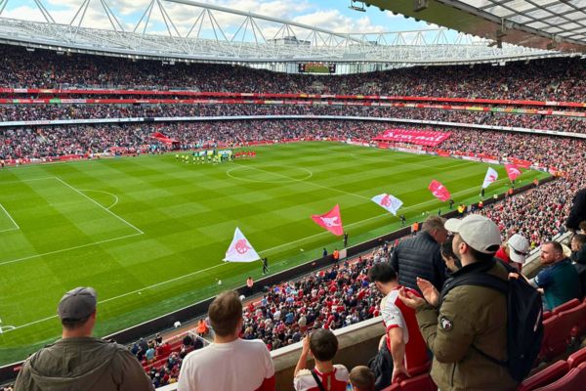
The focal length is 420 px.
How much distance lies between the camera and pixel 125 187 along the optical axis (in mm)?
36906

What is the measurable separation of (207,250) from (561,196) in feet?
78.9

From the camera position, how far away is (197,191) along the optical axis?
36250mm

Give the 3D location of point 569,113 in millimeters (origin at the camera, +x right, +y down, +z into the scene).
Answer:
(37037, -10909, 56469)

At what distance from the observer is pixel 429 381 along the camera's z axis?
154 inches

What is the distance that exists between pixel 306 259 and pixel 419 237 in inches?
731

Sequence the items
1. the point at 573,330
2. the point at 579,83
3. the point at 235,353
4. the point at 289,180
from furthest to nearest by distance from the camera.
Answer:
the point at 579,83 → the point at 289,180 → the point at 573,330 → the point at 235,353

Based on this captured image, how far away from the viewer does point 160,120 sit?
63875 mm

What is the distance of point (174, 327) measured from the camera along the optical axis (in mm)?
17062

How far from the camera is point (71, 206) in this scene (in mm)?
31156

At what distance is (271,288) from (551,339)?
15.6 m

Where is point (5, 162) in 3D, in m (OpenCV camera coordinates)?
(-29.87, -3.40, 43.84)

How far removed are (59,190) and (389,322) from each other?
37563 mm

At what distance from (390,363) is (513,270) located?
1.60 meters

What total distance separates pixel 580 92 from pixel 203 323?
2392 inches

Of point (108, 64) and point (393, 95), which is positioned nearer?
point (108, 64)

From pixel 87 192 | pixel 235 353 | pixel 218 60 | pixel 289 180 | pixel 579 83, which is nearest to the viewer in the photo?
pixel 235 353

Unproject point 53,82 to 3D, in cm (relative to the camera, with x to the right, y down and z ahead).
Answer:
(-3255, -1531, 5731)

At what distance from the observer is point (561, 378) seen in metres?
3.76

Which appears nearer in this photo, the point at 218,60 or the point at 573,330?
the point at 573,330

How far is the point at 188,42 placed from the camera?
7344 centimetres

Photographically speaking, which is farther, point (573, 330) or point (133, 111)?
point (133, 111)

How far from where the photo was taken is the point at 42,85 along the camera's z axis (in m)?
56.1
